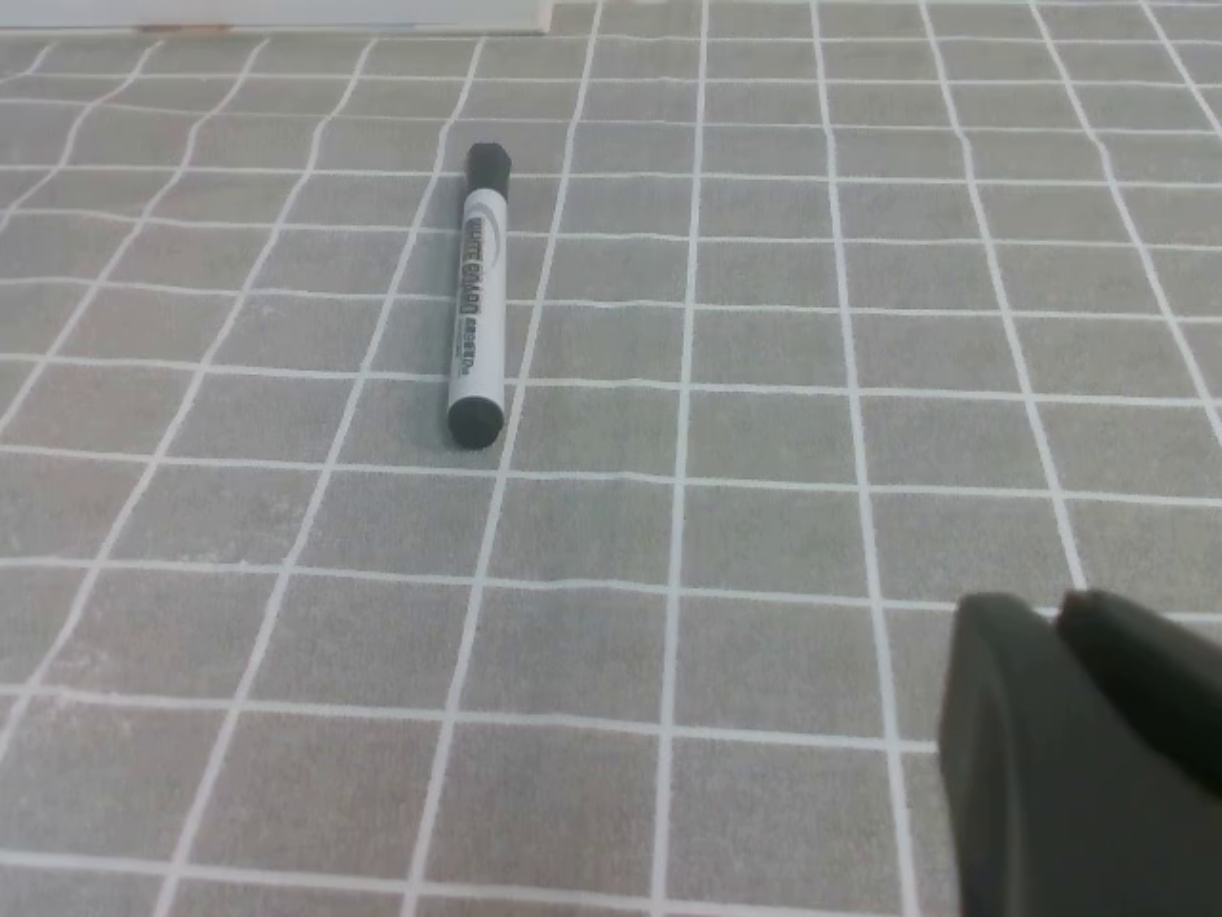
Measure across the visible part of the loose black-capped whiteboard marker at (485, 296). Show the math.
Physical span ~ 1.4 cm
Edges: (458, 296), (505, 297)
Apparent span = sqrt((505 - 458)**2 + (297 - 296)**2) = 47 px
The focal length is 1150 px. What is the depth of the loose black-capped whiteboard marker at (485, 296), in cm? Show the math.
Distance = focal length * physical span / apparent span = 1150 * 1.4 / 47 = 34.3 cm
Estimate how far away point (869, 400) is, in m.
0.329
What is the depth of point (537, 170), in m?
0.428
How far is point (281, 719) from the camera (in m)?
0.257
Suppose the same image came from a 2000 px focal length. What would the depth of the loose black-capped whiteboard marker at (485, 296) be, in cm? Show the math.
Distance = focal length * physical span / apparent span = 2000 * 1.4 / 47 = 59.6 cm
